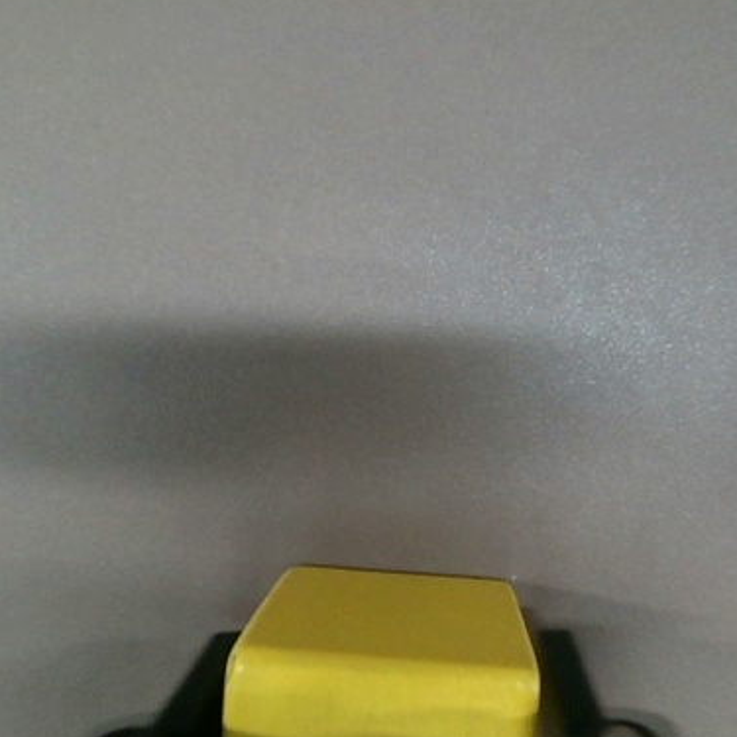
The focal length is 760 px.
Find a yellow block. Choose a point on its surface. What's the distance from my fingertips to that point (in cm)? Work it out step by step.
Where the fingertips would meet: at (393, 665), depth ≈ 16.4 cm
Yellow block: at (384, 688), depth ≈ 11.7 cm
Forward = object depth - fingertip depth = 11.7 - 16.4 = -4.7 cm
Right of the fingertips ≈ 0.2 cm
Down from the fingertips ≈ -1.4 cm
Distance = √(forward² + right² + down²) = √((-4.7)² + 0.2² + (-1.4)²) = 4.9 cm
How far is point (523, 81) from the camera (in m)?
0.15
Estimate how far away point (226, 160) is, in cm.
15.4
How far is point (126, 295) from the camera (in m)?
0.15
